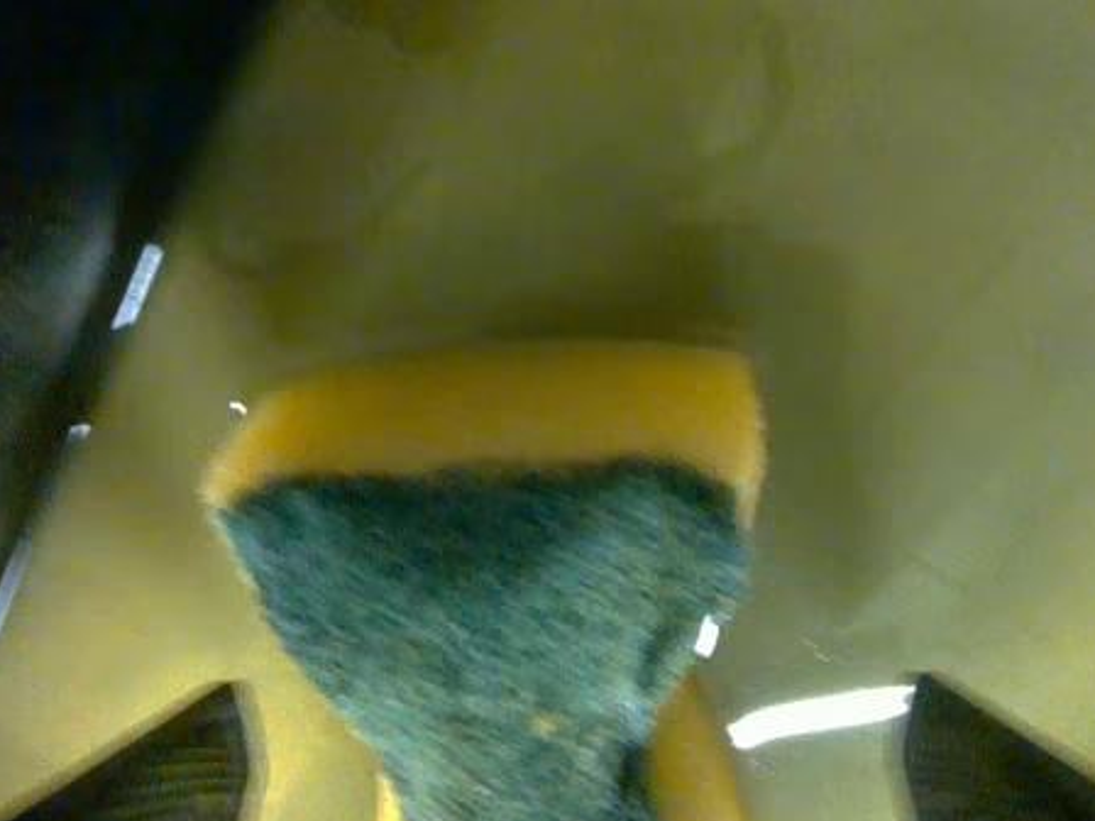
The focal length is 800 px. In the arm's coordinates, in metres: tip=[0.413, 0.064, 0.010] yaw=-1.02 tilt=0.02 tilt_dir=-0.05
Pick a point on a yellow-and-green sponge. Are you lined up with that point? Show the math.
Yellow-and-green sponge: pixel (494, 563)
Where the gripper would land: (573, 640)
Gap right in the image ≈ -0.008 m
Gap up in the image ≈ 0.027 m
Image right, in the arm's axes = (cos(yaw), sin(yaw)) = (cos(-1.02), sin(-1.02)) = (0.523, -0.852)
Image up, in the arm's axes = (-sin(yaw), cos(yaw)) = (0.852, 0.523)
Move = gap right × image right + gap up × image up = -0.008 × (0.523, -0.852) + 0.027 × (0.852, 0.523) = (0.019, 0.021) m
New position = tip + move = (0.413, 0.064) + (0.019, 0.021) = (0.432, 0.085) m
Distance to move = √(0.019² + 0.021²) = 0.028 m
Lined up (within 0.02 m)? 0.028 ≥ 0.02, so no
